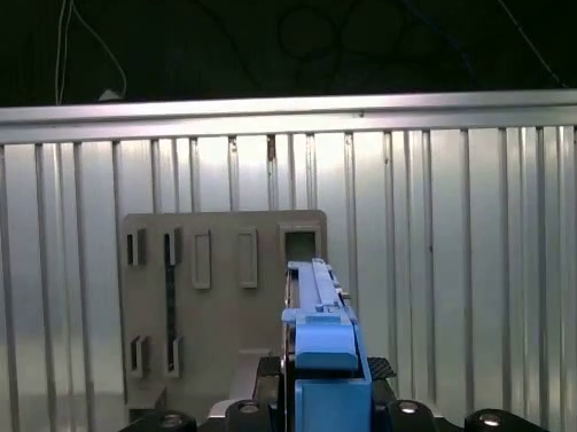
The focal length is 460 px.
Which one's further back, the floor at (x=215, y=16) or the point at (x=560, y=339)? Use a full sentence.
Of the floor at (x=215, y=16) and the point at (x=560, y=339), the one sitting further away is the floor at (x=215, y=16).
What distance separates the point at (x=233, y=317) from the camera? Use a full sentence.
The distance from the camera to the point at (x=233, y=317) is 46.8 centimetres.
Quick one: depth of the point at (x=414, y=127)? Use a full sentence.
From the lens, the point at (x=414, y=127) is about 46.7 centimetres away.
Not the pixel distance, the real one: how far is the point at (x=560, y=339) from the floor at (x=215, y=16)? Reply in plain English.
Straight-line distance, the point at (x=560, y=339) to the floor at (x=215, y=16): 115.0 centimetres.
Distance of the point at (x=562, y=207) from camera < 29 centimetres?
no
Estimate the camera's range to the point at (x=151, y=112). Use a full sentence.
The z-distance from the camera to the point at (x=151, y=112) is 46.3 centimetres.
